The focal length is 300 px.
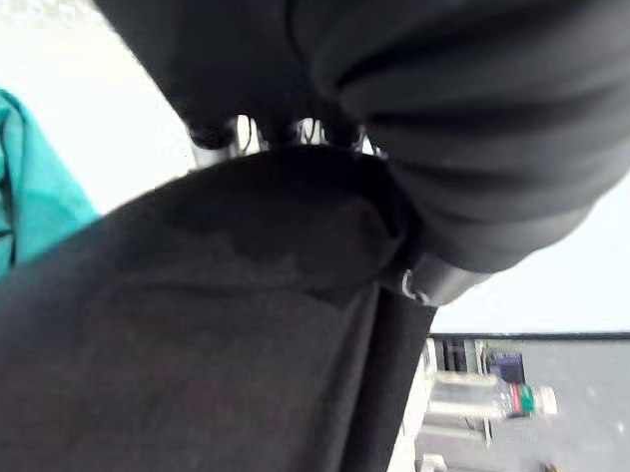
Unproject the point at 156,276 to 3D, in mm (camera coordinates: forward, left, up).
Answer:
(75, 39, -10)

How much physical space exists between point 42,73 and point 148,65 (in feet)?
0.604

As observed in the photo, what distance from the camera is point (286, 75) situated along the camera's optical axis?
0.211ft

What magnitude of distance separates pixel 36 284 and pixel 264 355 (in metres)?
0.055

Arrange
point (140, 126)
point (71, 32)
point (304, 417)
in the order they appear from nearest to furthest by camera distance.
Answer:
point (304, 417)
point (71, 32)
point (140, 126)

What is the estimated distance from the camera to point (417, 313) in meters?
0.116

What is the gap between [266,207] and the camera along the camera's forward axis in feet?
0.274

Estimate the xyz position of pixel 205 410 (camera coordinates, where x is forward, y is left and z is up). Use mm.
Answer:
(72, 26, -42)

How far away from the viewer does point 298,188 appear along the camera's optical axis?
8.6 centimetres

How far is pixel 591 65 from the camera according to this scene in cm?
3.7

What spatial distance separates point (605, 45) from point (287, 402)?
3.82 inches

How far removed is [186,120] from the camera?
0.283ft

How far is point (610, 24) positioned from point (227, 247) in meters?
0.078

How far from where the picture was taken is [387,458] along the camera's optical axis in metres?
0.126

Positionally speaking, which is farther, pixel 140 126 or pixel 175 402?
pixel 140 126

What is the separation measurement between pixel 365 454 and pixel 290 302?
85mm

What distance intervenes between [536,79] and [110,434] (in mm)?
97

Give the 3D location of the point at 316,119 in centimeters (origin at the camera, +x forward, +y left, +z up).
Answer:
(8.3, -0.1, 3.2)

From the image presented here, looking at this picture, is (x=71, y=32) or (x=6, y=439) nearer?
(x=6, y=439)

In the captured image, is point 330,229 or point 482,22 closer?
point 482,22

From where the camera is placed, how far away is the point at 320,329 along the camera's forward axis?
8.9 centimetres

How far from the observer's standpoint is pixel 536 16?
3.5 centimetres

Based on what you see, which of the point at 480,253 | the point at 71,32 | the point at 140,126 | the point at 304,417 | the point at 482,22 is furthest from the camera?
the point at 140,126
